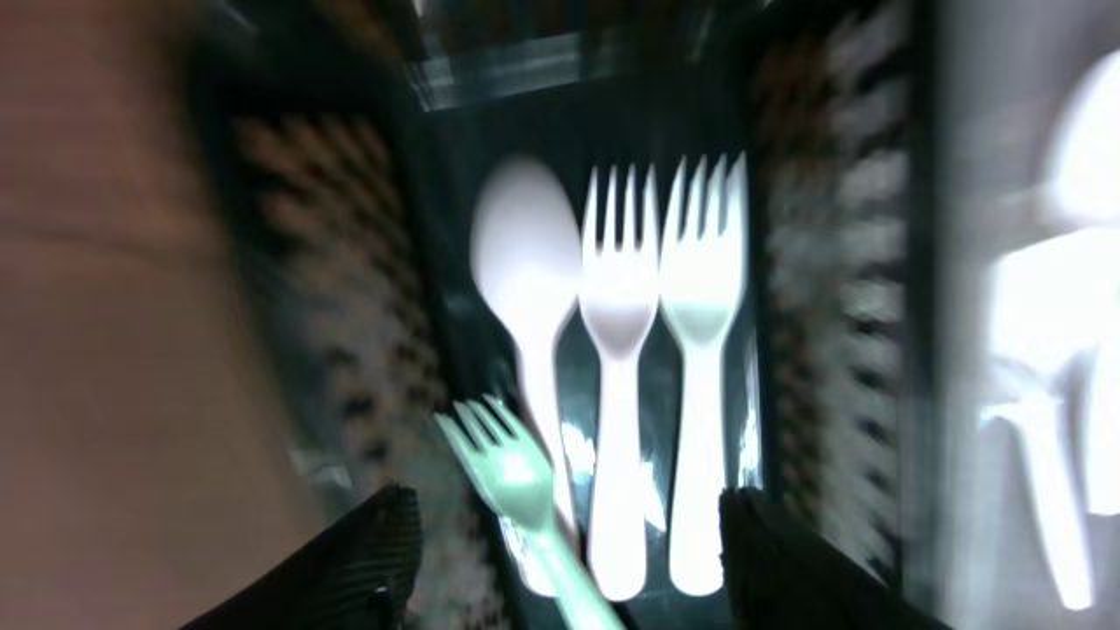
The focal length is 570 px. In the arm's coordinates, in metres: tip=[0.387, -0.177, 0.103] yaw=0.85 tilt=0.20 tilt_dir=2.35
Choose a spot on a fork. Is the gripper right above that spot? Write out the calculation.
Fork: at (702, 252)
Where the gripper would land: (556, 335)
Gap right in the picture ≈ 0.049 m
Gap up in the picture ≈ 0.029 m
Picture right, in the arm's axes = (cos(yaw), sin(yaw)) = (cos(0.85), sin(0.85)) = (0.660, 0.751)
Picture up, in the arm's axes = (-sin(yaw), cos(yaw)) = (-0.751, 0.660)
Move = gap right * picture right + gap up * picture up = 0.049 * (0.660, 0.751) + 0.029 * (-0.751, 0.660) = (0.011, 0.056) m
Goal = tip + move = (0.387, -0.177) + (0.011, 0.056) = (0.398, -0.121) m
Distance to move = sqrt(0.011^2 + 0.056^2) = 0.057 m
Lined up (within 0.02 m)? 0.057 >= 0.02, so no
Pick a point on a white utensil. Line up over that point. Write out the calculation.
White utensil: at (620, 268)
Where the gripper would land: (556, 335)
Gap right in the picture ≈ 0.021 m
Gap up in the picture ≈ 0.024 m
Picture right, in the arm's axes = (cos(yaw), sin(yaw)) = (cos(0.85), sin(0.85)) = (0.660, 0.751)
Picture up, in the arm's axes = (-sin(yaw), cos(yaw)) = (-0.751, 0.660)
Move = gap right * picture right + gap up * picture up = 0.021 * (0.660, 0.751) + 0.024 * (-0.751, 0.660) = (-0.004, 0.032) m
Goal = tip + move = (0.387, -0.177) + (-0.004, 0.032) = (0.383, -0.145) m
Distance to move = sqrt((-0.004)^2 + 0.032^2) = 0.032 m
Lined up already (within 0.02 m)? 0.032 >= 0.02, so no
